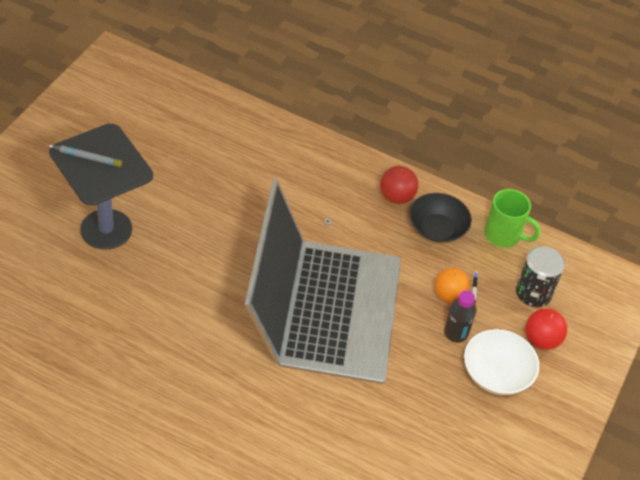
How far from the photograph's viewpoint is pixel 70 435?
210.8 centimetres

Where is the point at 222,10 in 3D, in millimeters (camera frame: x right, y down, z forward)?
(-314, -738, 3862)

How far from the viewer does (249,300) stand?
2100mm

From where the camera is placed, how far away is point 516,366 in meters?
2.27

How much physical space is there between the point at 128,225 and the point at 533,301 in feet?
2.68

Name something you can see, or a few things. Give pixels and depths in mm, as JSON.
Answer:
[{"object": "marker", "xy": [88, 155], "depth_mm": 2236}, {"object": "bowl", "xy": [501, 362], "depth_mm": 2280}]

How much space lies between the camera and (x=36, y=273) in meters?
2.32

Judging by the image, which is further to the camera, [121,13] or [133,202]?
[121,13]

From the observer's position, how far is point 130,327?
2.26 meters

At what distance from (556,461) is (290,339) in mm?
535

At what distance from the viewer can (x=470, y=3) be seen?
3993mm

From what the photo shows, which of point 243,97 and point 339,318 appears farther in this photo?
point 243,97

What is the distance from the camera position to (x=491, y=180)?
349.9 centimetres

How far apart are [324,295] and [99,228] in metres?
0.47

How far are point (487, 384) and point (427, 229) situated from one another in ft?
1.25

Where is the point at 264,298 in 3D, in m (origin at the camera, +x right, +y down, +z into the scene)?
(-0.100, 0.106, 2.171)

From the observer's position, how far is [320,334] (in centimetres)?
227.3
